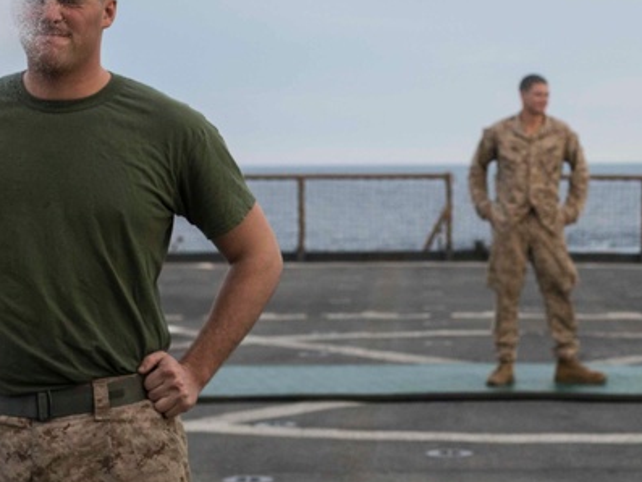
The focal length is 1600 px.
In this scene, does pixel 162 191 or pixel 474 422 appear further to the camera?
pixel 474 422

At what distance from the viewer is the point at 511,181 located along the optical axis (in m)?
12.2

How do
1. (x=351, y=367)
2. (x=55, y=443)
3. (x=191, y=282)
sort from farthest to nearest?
(x=191, y=282), (x=351, y=367), (x=55, y=443)

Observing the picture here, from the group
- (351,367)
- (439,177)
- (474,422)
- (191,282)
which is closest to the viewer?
(474,422)

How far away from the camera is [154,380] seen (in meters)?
3.90

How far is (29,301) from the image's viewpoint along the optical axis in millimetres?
3885

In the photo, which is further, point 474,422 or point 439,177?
point 439,177

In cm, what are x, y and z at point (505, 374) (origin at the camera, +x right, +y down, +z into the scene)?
(140, 101, 1205)

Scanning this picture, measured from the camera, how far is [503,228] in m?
12.3

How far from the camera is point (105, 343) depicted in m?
3.88

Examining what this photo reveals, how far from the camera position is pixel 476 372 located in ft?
41.8

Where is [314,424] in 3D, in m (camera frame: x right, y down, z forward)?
(-0.04, 1.22, 10.70)

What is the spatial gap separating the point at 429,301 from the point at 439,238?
10.4 metres

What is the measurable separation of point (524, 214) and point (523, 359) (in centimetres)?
202

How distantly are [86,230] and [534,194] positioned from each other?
8.59 metres

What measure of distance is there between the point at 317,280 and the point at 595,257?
5996 millimetres

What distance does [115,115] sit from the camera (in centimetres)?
400

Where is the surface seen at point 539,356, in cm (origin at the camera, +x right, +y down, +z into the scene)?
(194, 103, 1412)

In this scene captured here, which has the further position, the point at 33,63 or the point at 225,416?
the point at 225,416

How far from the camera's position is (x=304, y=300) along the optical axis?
64.6 ft

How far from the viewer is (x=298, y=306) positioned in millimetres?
18857

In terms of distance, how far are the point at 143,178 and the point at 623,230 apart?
25.8 metres

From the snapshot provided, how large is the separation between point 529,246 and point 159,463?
875cm
